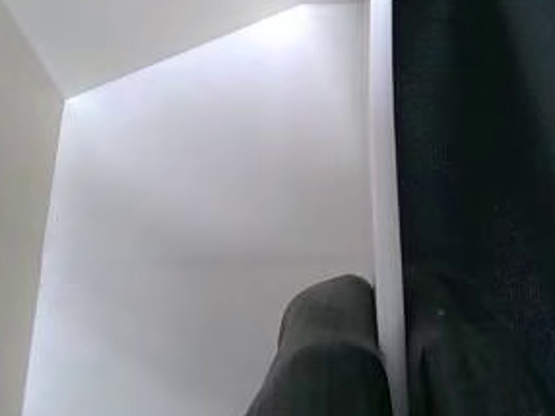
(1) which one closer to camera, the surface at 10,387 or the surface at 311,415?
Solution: the surface at 311,415
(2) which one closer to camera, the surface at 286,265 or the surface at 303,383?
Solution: the surface at 303,383
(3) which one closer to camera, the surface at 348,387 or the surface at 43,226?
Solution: the surface at 348,387
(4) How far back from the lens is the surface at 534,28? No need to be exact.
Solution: approx. 6 inches
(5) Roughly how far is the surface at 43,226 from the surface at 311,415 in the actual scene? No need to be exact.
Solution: approx. 4 inches
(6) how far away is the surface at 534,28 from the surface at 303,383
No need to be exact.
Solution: approx. 4 inches
